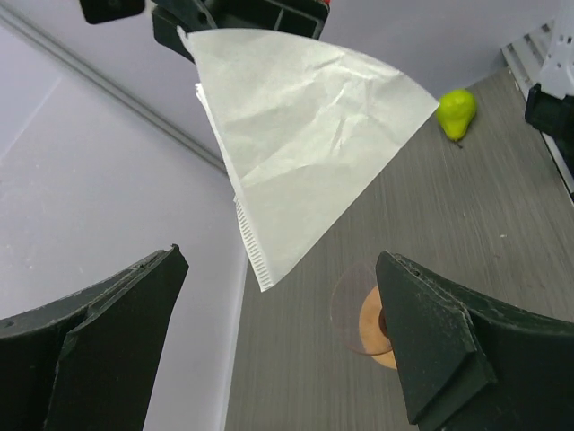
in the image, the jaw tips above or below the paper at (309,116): below
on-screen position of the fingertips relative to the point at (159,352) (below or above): above
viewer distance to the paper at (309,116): 15.2 centimeters
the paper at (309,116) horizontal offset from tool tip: right: 1.3 centimeters
